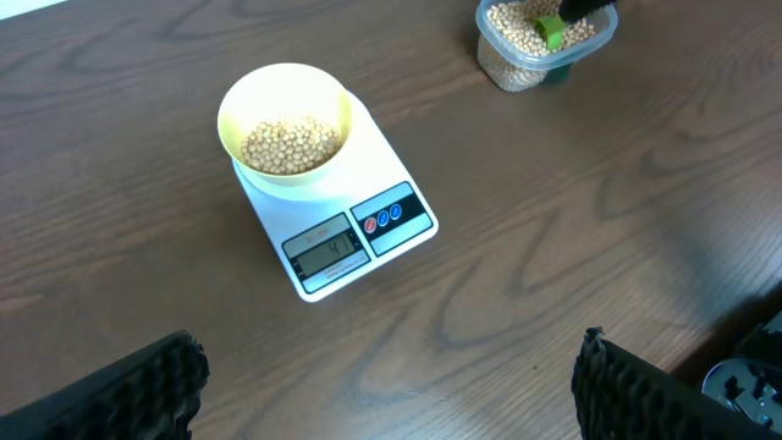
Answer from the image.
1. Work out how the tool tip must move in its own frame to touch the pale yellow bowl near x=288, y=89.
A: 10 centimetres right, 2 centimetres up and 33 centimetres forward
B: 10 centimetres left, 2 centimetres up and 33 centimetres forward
B: 10 centimetres left, 2 centimetres up and 33 centimetres forward
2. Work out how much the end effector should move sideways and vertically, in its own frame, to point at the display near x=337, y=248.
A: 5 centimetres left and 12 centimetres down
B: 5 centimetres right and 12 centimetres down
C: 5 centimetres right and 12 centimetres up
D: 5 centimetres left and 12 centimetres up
A: 5 centimetres left and 12 centimetres down
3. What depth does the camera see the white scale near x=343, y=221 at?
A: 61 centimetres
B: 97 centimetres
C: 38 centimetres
C: 38 centimetres
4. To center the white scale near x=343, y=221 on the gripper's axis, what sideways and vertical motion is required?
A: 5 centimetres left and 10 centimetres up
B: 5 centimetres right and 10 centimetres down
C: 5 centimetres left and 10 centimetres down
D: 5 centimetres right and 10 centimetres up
C: 5 centimetres left and 10 centimetres down
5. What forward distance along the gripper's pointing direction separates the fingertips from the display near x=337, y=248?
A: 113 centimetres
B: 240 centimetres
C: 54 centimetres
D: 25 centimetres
D: 25 centimetres
